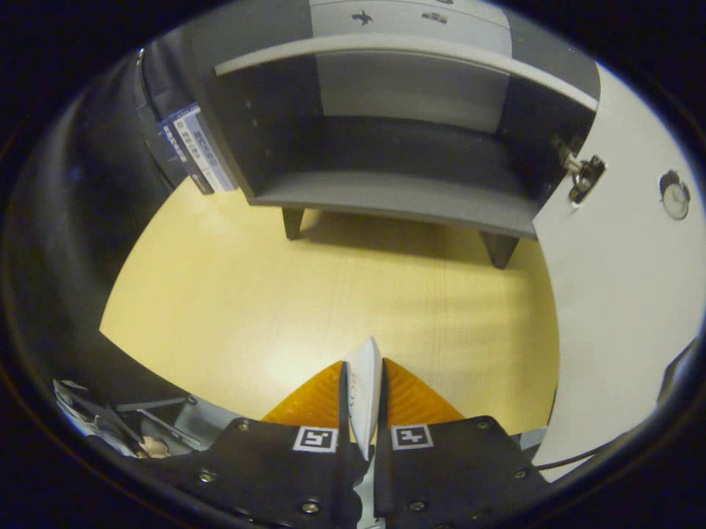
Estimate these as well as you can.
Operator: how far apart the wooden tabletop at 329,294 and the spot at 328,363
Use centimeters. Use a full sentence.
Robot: From the wooden tabletop at 329,294 to the spot at 328,363 it is 9.9 centimetres.
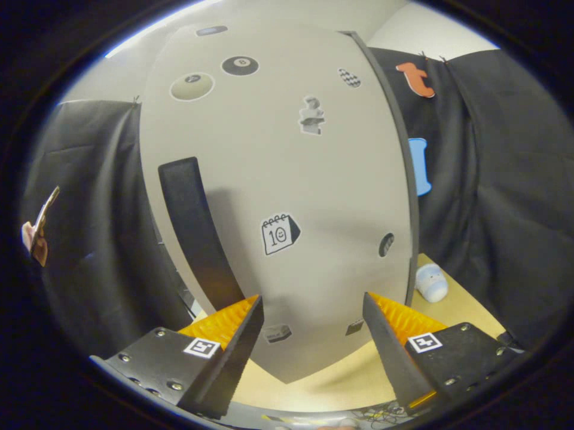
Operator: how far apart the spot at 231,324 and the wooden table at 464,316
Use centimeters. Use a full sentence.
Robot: From the spot at 231,324 to the wooden table at 464,316 it is 80.1 centimetres.
